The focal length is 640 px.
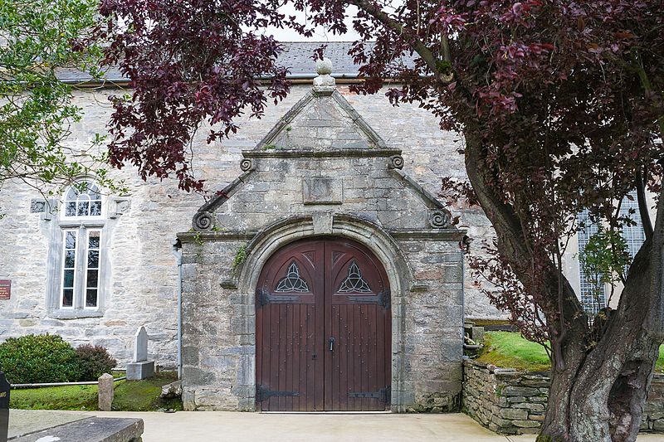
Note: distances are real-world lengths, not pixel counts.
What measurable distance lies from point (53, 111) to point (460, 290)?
5891 millimetres

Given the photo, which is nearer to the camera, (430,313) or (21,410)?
(21,410)

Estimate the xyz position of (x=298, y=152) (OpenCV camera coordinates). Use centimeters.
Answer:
(-50, -103, 948)

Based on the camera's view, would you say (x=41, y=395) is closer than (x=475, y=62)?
No

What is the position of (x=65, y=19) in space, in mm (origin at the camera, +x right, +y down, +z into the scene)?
(-3333, -2527, 7969)

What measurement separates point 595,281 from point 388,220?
14.1 ft

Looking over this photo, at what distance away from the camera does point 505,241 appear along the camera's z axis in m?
5.46

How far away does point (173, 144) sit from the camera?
5.77 metres

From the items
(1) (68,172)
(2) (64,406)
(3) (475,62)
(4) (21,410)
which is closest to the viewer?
(3) (475,62)

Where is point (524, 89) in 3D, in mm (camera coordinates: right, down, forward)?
(1594, -1083, 5254)

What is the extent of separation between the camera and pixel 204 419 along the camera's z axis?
27.4ft

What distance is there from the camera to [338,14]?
6199 mm

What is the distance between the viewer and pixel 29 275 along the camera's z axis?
1318cm

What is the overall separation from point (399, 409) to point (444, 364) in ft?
2.95

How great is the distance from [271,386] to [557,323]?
509 cm

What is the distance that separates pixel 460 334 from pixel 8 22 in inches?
274

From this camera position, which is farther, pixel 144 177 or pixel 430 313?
pixel 430 313

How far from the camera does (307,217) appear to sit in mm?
9297

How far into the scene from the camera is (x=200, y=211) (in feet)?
30.7

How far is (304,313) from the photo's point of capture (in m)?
9.41

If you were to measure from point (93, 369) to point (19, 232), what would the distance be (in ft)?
11.6

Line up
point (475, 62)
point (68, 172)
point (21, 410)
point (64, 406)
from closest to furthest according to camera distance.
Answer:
point (475, 62) → point (21, 410) → point (68, 172) → point (64, 406)

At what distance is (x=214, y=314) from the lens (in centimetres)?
919
